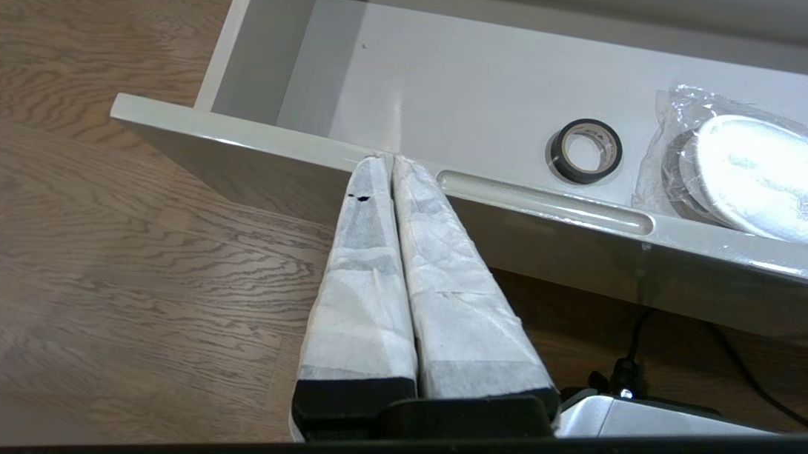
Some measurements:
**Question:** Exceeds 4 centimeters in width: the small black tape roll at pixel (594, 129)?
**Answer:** yes

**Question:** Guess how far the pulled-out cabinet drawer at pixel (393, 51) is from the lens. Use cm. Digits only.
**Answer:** 54.9

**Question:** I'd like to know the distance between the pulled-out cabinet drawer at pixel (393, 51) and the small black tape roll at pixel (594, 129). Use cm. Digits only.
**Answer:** 23.0

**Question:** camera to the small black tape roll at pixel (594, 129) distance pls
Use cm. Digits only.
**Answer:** 49.1

